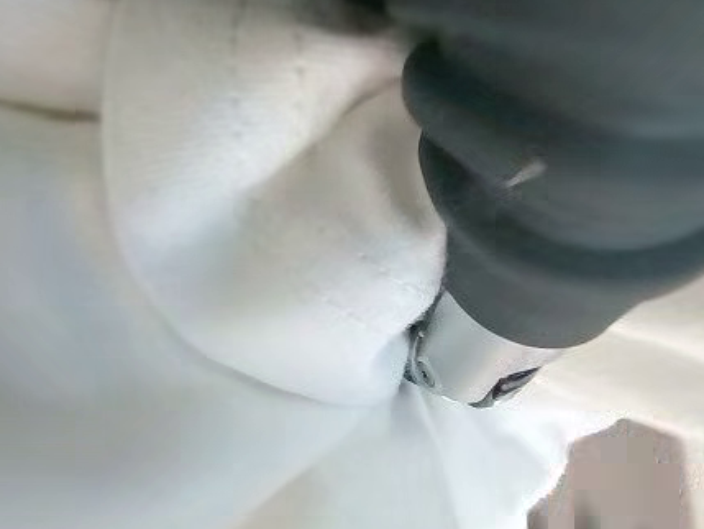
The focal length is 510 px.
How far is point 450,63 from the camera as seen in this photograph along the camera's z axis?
5.5 centimetres

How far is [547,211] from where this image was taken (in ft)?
0.191

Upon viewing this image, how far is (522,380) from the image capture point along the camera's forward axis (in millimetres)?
85

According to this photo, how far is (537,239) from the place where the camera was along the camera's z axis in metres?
0.063

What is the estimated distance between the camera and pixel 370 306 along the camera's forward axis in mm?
69

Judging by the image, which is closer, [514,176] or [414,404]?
[514,176]

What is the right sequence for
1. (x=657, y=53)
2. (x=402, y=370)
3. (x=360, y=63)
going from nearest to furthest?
(x=657, y=53) < (x=360, y=63) < (x=402, y=370)

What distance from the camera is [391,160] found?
0.068 metres

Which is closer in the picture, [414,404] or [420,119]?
[420,119]

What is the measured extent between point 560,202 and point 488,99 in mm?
13

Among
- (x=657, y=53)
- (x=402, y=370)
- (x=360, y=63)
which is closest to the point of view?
(x=657, y=53)

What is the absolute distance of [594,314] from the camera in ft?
0.227

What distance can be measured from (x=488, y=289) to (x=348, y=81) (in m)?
0.032

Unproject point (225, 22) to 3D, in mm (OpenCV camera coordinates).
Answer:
(-16, -29, 64)

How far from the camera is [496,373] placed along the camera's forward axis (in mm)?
79

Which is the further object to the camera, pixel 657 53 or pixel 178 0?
pixel 178 0

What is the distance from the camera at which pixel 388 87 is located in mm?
67

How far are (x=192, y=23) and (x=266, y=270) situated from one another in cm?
3.2

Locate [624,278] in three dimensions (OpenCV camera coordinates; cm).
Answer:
(3.2, 0.2, 6.4)

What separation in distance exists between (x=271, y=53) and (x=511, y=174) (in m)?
0.032

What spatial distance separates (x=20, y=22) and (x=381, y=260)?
61mm

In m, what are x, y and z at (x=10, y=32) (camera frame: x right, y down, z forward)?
(-0.049, -0.033, 0.072)

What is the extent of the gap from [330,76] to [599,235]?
0.118 ft
